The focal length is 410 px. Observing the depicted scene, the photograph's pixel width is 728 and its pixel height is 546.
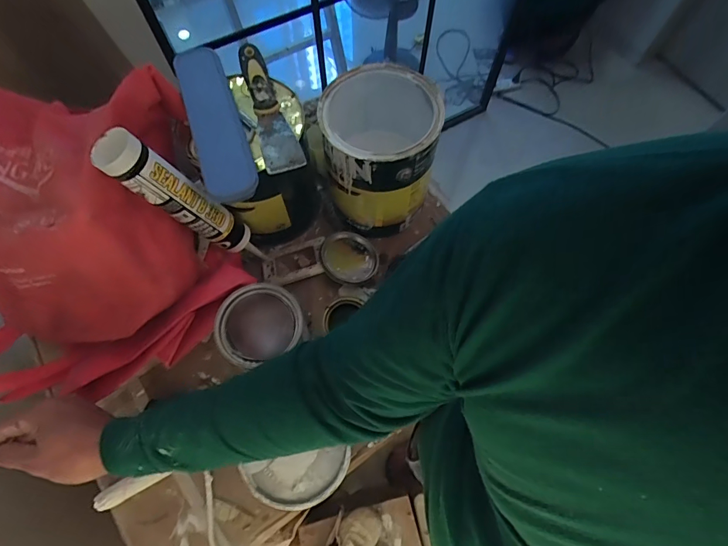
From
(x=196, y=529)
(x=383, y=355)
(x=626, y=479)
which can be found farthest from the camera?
(x=196, y=529)

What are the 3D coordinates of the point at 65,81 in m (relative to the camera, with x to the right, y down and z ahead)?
(-0.523, -0.336, 0.717)

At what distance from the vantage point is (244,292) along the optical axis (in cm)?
50.1

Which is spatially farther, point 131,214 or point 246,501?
point 246,501

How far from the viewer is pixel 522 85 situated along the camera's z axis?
1.901 metres

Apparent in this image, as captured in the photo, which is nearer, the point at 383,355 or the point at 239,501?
the point at 383,355

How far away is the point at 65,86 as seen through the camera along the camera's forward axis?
0.720 m

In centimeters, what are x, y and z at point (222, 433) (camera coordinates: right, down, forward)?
(-14.0, 15.9, 40.3)

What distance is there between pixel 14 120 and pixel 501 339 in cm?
61.3

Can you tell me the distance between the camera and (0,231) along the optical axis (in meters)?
0.436

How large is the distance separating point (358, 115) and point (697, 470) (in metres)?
0.576

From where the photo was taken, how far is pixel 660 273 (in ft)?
0.535

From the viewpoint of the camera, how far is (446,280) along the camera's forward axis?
0.764 feet

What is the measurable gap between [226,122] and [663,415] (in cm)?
46.6

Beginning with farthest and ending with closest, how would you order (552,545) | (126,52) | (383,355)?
1. (126,52)
2. (383,355)
3. (552,545)

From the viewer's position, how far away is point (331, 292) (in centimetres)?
65.4

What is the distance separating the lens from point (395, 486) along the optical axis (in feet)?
3.686

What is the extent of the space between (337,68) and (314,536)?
4.944ft

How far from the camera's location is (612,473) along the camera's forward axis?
183 millimetres

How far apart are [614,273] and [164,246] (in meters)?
0.473

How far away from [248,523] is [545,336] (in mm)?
500

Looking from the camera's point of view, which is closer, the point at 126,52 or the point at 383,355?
the point at 383,355

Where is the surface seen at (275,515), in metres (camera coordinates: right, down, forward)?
(-0.115, 0.314, 0.530)
